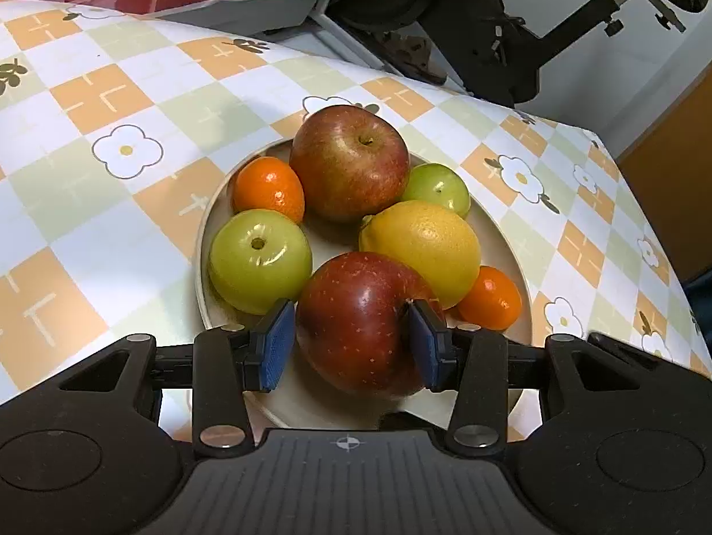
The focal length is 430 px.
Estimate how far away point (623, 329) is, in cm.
31.5
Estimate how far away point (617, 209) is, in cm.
43.7
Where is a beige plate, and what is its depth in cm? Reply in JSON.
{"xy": [301, 399], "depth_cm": 16.9}
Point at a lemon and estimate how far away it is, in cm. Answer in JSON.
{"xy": [423, 235], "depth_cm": 20.5}
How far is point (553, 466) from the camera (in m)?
0.049
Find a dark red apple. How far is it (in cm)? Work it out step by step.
Location: (349, 160)
Opposite edges: (329, 107), (371, 214)
Span in pixels = √((371 - 329)² + (214 - 107)²) = 115 px
True span ≈ 6.1 cm
Distance from the camera = focal length × true span / span in pixels = 430 × 6.1 / 115 = 22.8 cm
